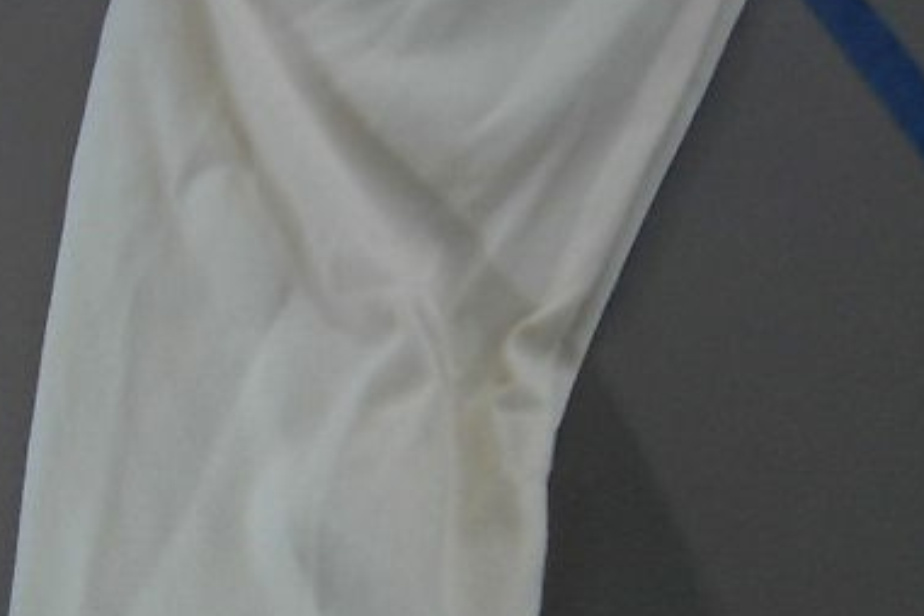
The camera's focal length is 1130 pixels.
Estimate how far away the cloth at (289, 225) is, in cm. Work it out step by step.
True span ≈ 9.9 cm
Opposite edges: (79, 151), (590, 333)
Span in pixels = √((590 − 79)² + (333 − 151)²) = 542 px
Distance = focal length × true span / span in pixels = 1130 × 9.9 / 542 = 20.6 cm
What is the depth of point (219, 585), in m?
0.189
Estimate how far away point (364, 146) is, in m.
0.205
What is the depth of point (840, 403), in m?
0.200
